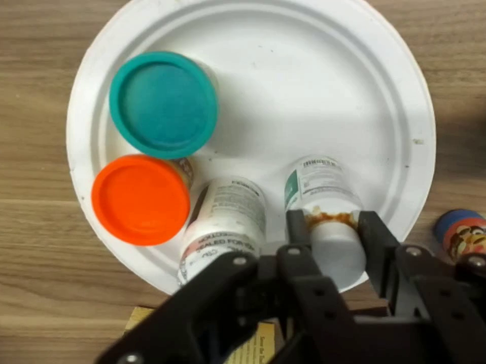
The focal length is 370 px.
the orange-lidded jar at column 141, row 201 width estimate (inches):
2.0
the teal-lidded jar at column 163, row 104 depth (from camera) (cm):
17.7
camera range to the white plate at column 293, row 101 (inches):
8.8
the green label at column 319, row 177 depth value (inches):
8.0
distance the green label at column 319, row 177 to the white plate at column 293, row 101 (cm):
5.2
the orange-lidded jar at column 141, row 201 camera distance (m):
0.196
